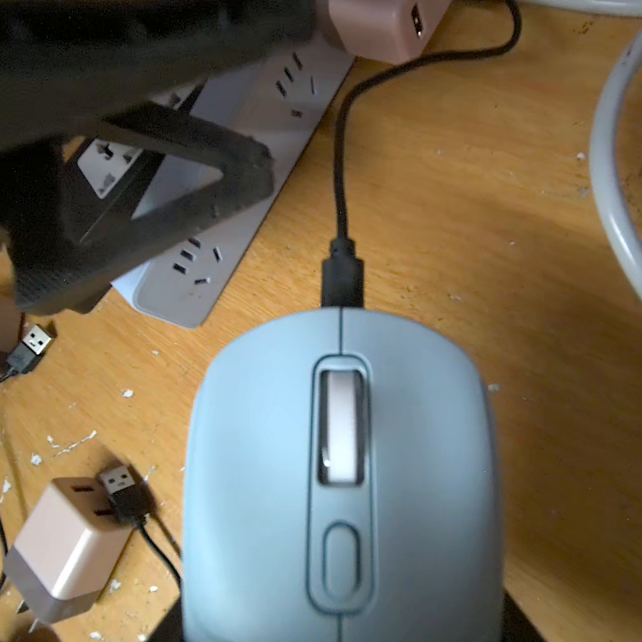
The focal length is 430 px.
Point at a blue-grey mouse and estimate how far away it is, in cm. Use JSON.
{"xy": [340, 508], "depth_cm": 7.0}
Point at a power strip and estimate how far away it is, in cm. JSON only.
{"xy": [290, 104], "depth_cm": 19.2}
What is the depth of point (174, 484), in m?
0.202
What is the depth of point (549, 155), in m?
0.167
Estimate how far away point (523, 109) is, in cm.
17.5
